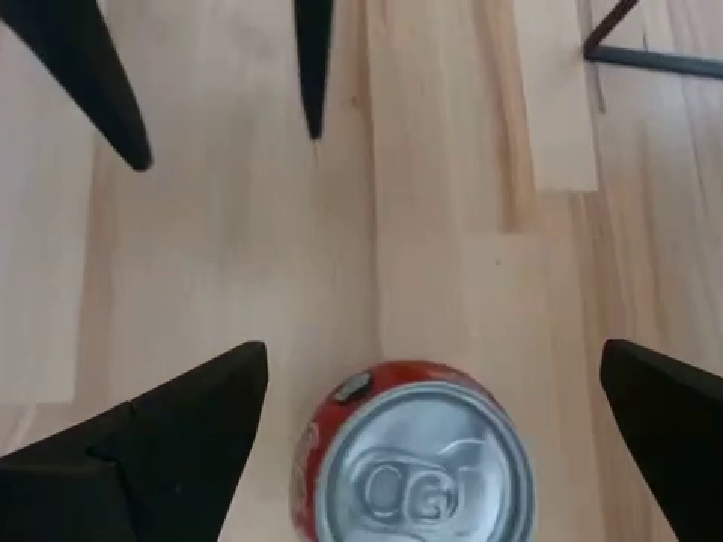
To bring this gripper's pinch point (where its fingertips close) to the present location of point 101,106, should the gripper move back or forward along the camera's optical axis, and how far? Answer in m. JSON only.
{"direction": "forward", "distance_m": 0.038}

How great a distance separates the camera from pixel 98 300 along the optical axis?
233 mm

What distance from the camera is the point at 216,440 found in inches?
3.31

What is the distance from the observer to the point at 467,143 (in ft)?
0.899

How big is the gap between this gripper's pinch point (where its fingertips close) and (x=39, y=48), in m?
0.132

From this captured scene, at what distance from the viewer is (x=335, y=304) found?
0.807 feet

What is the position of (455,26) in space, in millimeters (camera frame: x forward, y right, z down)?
(289, 56, -146)

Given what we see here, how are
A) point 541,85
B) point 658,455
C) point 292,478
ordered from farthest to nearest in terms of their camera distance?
point 541,85 → point 292,478 → point 658,455

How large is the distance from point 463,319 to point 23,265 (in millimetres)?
209

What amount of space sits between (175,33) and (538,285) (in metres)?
0.235

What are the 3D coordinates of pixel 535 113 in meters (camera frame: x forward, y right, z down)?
(0.284, 0.103, -0.093)

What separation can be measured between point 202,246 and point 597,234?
0.214m

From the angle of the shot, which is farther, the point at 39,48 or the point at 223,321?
the point at 223,321

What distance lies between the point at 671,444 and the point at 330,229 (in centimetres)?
19.3

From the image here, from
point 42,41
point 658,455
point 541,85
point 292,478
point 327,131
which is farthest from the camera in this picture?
point 541,85

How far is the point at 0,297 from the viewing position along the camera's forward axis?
0.228m

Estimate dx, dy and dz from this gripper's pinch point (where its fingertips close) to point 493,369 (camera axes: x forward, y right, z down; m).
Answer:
(0.141, 0.050, 0.032)

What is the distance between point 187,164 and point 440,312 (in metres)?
0.148

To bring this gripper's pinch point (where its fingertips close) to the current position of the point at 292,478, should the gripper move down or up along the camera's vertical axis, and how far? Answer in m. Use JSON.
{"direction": "down", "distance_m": 0.073}

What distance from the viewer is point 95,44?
5.86 inches

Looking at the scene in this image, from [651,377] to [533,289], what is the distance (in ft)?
0.593

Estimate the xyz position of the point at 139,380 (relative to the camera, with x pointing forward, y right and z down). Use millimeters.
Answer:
(228, -100, 49)

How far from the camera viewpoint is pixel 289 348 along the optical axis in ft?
0.784

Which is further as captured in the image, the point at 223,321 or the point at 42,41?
the point at 223,321

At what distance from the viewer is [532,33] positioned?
295mm

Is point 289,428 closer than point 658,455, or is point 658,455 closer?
point 658,455

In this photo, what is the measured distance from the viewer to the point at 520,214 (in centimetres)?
26.9
